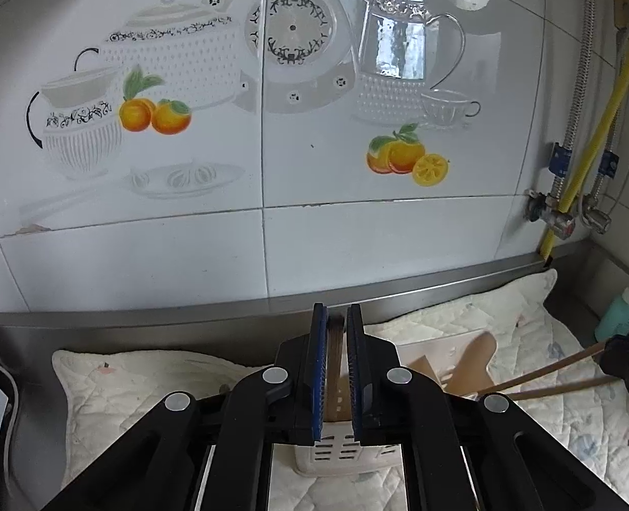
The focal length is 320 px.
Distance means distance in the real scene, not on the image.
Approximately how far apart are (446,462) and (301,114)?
26.5 centimetres

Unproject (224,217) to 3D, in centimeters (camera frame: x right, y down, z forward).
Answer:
(-8.6, -3.5, 29.0)

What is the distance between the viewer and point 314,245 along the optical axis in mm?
332

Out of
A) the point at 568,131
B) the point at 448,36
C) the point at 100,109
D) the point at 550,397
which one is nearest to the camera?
the point at 100,109

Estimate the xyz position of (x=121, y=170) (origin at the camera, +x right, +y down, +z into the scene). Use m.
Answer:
(-0.175, -0.072, 0.238)

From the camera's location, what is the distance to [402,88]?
0.258 metres

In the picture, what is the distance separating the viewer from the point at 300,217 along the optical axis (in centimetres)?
31.0

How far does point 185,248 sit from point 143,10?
22.7 cm

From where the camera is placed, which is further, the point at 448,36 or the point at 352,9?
the point at 448,36

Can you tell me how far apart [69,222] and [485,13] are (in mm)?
482

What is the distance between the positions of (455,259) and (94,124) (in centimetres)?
44.6

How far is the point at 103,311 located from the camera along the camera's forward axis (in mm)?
310

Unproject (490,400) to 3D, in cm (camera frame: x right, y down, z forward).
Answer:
(4.4, 3.8, 6.5)

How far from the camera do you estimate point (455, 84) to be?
26.5 cm

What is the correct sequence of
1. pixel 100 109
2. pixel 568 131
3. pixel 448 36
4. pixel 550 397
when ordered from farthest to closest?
pixel 550 397
pixel 568 131
pixel 448 36
pixel 100 109

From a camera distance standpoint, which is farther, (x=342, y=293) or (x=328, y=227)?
(x=342, y=293)

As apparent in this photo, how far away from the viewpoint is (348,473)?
10.83 inches

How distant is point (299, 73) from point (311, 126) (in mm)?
49

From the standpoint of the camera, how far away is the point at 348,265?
359 millimetres

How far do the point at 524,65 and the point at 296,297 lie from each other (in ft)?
1.292

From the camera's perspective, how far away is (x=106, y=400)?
1.026 feet

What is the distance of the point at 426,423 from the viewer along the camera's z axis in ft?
0.203

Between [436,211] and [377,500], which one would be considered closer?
[377,500]
